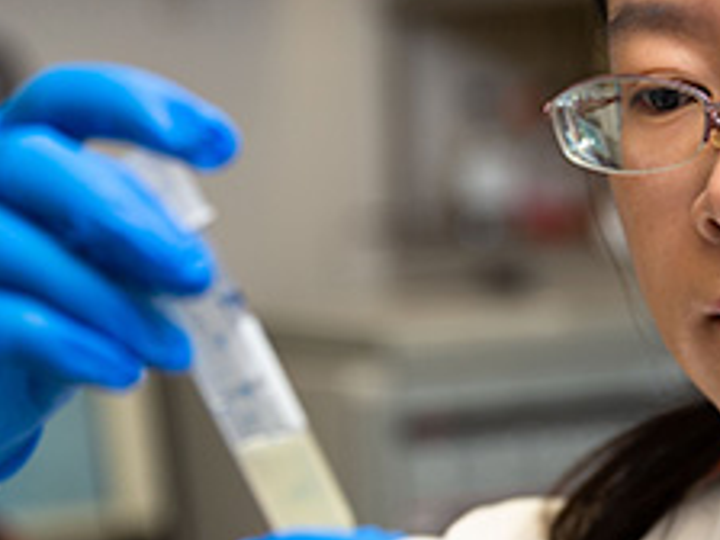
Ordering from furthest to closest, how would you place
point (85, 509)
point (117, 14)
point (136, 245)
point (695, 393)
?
point (117, 14)
point (85, 509)
point (695, 393)
point (136, 245)

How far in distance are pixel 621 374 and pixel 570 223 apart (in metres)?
0.70

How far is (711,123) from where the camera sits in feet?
3.35

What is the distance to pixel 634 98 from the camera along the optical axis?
1.07 m

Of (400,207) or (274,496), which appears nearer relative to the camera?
(274,496)

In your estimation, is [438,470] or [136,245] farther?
[438,470]

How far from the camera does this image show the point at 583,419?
3405mm

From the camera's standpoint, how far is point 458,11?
419 cm

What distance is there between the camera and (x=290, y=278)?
4.08m

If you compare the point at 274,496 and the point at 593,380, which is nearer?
the point at 274,496

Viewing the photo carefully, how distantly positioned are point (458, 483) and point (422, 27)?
1.25 metres

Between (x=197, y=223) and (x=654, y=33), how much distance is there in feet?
0.91

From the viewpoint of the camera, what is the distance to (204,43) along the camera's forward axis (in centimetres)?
397

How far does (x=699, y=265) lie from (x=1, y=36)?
9.23 feet

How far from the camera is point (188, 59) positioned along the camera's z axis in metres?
3.95

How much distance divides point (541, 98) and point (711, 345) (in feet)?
10.3

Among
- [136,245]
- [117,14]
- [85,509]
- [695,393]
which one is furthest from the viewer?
[117,14]

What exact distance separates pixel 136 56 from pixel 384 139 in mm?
568

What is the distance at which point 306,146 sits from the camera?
4090 millimetres

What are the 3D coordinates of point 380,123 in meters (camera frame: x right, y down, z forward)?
(0.04, -0.29, 4.19)

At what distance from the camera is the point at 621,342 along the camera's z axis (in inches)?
134

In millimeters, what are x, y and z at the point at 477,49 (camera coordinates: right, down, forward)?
(238, -445, 4222)

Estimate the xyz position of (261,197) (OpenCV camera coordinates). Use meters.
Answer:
(-0.19, -0.14, 4.06)
